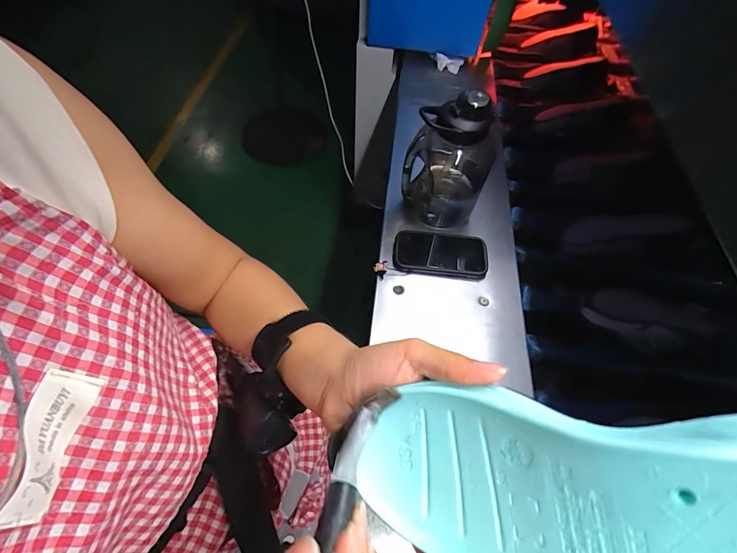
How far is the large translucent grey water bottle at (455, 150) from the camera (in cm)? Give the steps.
Edges: (471, 89), (429, 226)
True size across the line of sight: about 22.9 cm
Size in pixels = sqrt((471 - 429)^2 + (226 - 89)^2) = 143 px
Focal length: about 360 px
Depth = focal length * true size / size in pixels = 360 * 22.9 / 143 = 57.7 cm
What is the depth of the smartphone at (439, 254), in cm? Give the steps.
Edges: (393, 250), (488, 260)
True size across the line of sight: about 16.1 cm
Size in pixels = sqrt((488 - 393)^2 + (260 - 250)^2) = 96 px
Depth = focal length * true size / size in pixels = 360 * 16.1 / 96 = 60.4 cm
